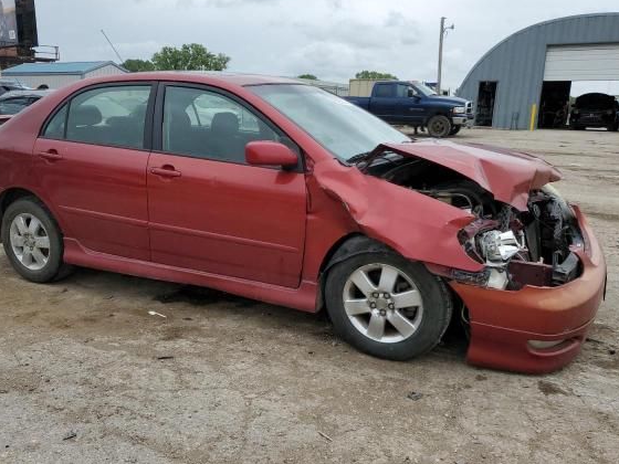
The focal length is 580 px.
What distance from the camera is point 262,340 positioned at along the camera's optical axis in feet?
11.7

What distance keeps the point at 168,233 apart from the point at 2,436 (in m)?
1.61

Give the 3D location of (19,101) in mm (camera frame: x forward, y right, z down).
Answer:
(12722, -6469, -2920)

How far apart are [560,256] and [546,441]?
4.43 feet

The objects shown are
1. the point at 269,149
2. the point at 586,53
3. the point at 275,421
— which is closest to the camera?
the point at 275,421

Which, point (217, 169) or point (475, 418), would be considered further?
point (217, 169)

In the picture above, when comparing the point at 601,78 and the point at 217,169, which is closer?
the point at 217,169

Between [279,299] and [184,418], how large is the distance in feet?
3.40

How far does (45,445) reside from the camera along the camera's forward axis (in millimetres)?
2492

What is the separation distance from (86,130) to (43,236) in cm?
90

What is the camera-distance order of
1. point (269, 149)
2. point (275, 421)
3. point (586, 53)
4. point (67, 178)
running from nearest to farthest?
point (275, 421), point (269, 149), point (67, 178), point (586, 53)

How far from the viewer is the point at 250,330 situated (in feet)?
12.1

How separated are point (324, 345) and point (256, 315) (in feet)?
2.12

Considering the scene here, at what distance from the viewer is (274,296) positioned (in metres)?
3.55

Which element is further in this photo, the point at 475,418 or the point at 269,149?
the point at 269,149

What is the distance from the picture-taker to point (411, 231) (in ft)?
9.88

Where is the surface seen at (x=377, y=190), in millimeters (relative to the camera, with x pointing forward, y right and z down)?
(3175, 373, -228)

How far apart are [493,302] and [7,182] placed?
365 cm

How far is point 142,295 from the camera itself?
4.34 m

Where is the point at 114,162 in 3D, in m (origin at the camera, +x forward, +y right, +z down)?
(3.93, -1.34, -0.47)

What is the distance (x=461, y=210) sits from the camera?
3.00m

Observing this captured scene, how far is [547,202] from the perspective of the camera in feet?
13.3

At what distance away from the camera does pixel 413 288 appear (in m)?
3.13
